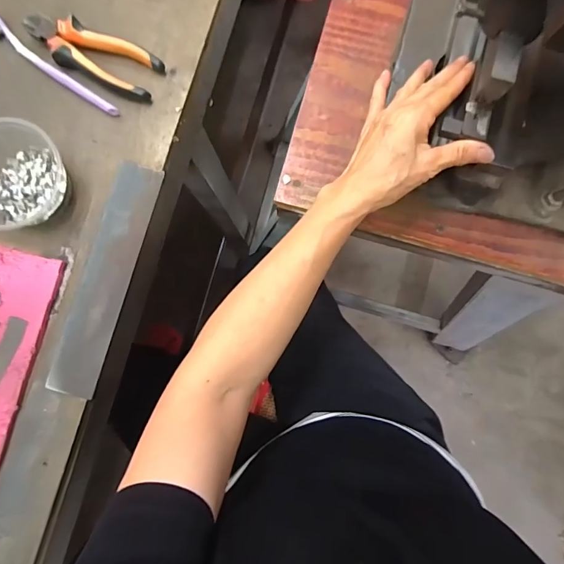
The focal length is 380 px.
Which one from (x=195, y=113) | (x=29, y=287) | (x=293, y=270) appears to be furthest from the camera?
(x=195, y=113)

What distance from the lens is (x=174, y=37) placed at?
430mm

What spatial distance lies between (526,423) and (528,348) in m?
0.209

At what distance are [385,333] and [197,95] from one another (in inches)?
31.97

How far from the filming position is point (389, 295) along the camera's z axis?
3.592 ft

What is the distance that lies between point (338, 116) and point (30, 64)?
0.345 m

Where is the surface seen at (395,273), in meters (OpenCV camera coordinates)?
(0.333, -0.026, 1.088)

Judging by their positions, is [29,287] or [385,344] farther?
[385,344]

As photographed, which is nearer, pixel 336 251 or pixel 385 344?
pixel 336 251

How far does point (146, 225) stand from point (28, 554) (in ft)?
1.129

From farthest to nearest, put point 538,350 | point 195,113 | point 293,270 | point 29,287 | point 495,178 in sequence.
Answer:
point 538,350 > point 195,113 > point 29,287 > point 495,178 > point 293,270

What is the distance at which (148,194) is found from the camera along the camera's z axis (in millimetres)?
411

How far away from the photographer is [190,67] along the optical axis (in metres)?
0.428

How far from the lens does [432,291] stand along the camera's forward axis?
104.4 centimetres

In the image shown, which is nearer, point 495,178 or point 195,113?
point 495,178

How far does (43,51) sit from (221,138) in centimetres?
76.1

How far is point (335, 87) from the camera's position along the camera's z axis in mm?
462

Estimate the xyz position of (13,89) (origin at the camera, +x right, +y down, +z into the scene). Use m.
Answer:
(-0.292, -0.210, 0.431)

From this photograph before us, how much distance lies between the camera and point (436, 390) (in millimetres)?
1036

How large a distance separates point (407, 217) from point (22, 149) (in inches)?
16.60

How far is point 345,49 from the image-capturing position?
1.524 ft

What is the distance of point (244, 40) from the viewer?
1.083m

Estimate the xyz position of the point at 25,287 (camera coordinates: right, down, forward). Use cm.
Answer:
(-25.8, 0.6, 39.7)
